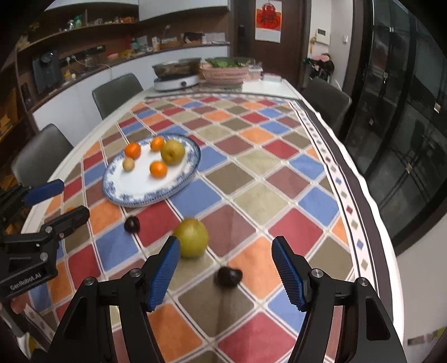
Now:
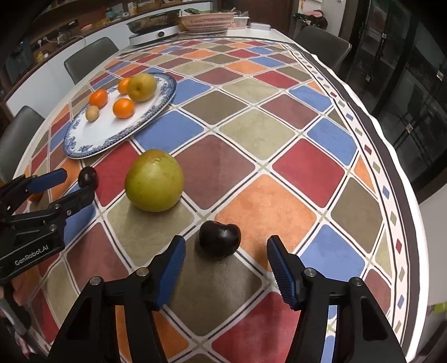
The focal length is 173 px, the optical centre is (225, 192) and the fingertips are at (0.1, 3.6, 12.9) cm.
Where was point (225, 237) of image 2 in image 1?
[232, 275]
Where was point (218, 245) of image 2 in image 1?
[227, 280]
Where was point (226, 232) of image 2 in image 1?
[233, 272]
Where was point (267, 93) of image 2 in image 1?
[271, 165]
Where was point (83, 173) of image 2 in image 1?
[129, 220]
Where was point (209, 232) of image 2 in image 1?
[223, 272]
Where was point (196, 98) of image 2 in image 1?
[216, 168]
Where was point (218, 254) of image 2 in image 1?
[227, 286]
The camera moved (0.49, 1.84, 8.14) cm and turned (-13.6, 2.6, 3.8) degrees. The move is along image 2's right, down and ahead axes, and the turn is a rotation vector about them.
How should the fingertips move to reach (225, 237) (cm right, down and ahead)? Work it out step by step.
Match in image 1: (232, 275)
Lens distortion: small
Corrected for the turn = (232, 275) rotated by (13.6, -2.6, -3.8) degrees = (228, 228)
Shift in y = 228 - 237 = -9 px, too small to triangulate
Depth ≈ 11.0 cm
Right of the camera = (x - centre x) × depth / focal length = (225 - 225) × 11.0 / 173 = 0.0 cm
Down from the camera = (y - centre y) × depth / focal length = (237 - 192) × 11.0 / 173 = 2.9 cm
From the fingertips = (right, down, depth) - fingertips = (0.0, 2.9, 11.0) - (0.1, 3.6, 12.9) = (-0.1, -0.7, -1.9) cm
Between the fingers? maybe
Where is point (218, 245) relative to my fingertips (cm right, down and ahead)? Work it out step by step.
Match in image 1: (227, 280)
Lens distortion: too large to triangulate
Depth ≈ 11.1 cm
Right of the camera = (x - centre x) × depth / focal length = (218 - 225) × 11.1 / 173 = -0.4 cm
Down from the camera = (y - centre y) × depth / focal length = (245 - 192) × 11.1 / 173 = 3.4 cm
From the fingertips = (right, down, depth) - fingertips = (-0.4, 3.4, 11.1) - (0.1, 3.6, 12.9) = (-0.5, -0.2, -1.8) cm
Between the fingers? yes
